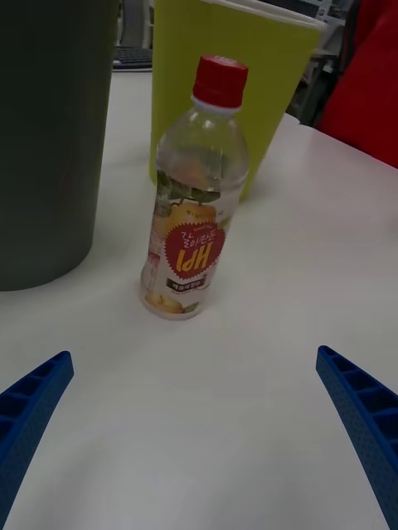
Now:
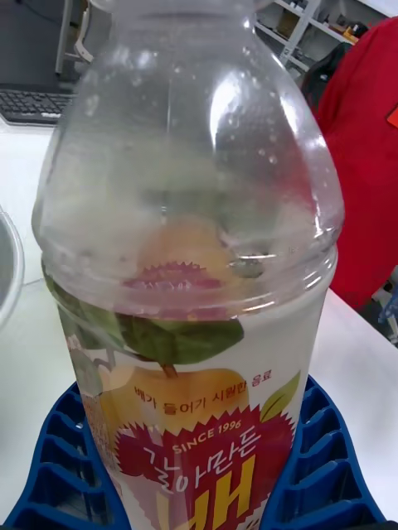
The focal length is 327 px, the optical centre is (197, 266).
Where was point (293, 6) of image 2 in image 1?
out of view
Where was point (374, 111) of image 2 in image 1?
out of view
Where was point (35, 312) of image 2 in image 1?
[126, 177]
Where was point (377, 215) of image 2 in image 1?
out of view
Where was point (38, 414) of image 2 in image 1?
[144, 234]
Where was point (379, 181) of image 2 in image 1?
out of view
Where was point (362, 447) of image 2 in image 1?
out of view
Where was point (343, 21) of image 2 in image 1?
out of view
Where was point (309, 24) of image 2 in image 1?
out of view
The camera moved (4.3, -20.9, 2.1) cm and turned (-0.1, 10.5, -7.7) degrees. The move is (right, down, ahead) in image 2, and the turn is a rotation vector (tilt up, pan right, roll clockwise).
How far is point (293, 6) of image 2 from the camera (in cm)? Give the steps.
In image 1: out of view, so can't triangulate
Estimated depth ≈ 426.6 cm
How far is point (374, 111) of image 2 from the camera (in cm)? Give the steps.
In image 1: out of view, so can't triangulate
Estimated depth ≈ 67.8 cm
